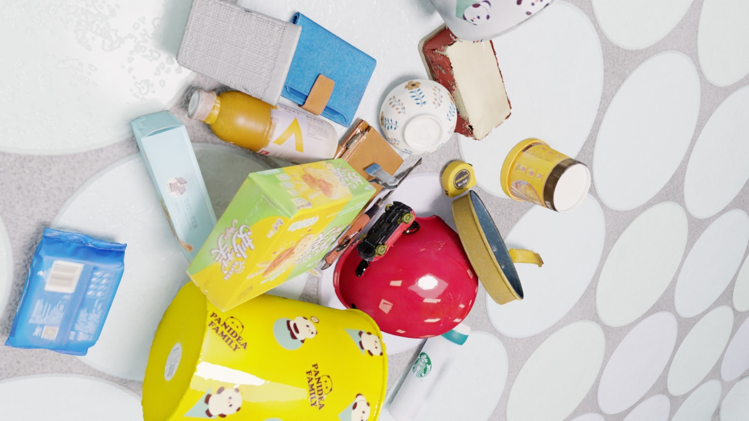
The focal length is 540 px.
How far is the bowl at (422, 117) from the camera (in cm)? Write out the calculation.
Endpoints: (378, 117), (457, 117)
Real size ≈ 11.3 cm
Apparent size = 457 - 378 = 79 px
Distance from the camera = focal length × real size / apparent size = 540 × 11.3 / 79 = 77.2 cm
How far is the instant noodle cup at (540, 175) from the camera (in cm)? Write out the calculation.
Endpoints: (505, 158), (584, 198)
Real size ≈ 15.8 cm
Apparent size = √((584 - 505)² + (198 - 158)²) = 89 px
Distance from the camera = focal length × real size / apparent size = 540 × 15.8 / 89 = 95.9 cm
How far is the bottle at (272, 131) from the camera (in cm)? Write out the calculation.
Endpoints: (188, 105), (337, 149)
Real size ≈ 19.5 cm
Apparent size = √((337 - 188)² + (149 - 105)²) = 155 px
Distance from the camera = focal length × real size / apparent size = 540 × 19.5 / 155 = 67.9 cm
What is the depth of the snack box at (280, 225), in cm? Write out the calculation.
Endpoints: (340, 158), (218, 309)
Real size ≈ 23.8 cm
Apparent size = √((340 - 218)² + (309 - 158)²) = 194 px
Distance from the camera = focal length × real size / apparent size = 540 × 23.8 / 194 = 66.2 cm
